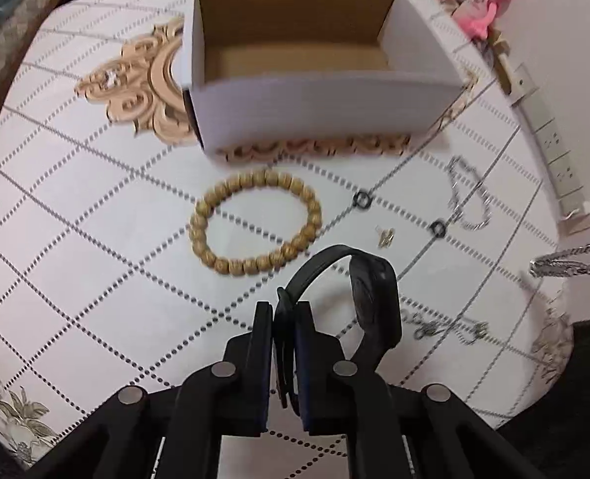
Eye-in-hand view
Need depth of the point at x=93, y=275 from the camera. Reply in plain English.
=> I'd estimate 169 mm.
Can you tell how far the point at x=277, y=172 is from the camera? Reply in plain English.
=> That's 195 mm.
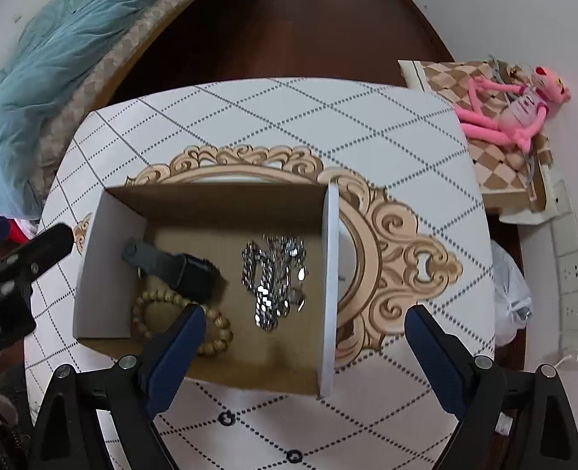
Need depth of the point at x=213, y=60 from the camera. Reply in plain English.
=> I'd estimate 974 mm.
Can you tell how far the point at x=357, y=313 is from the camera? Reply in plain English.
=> That's 191 mm.
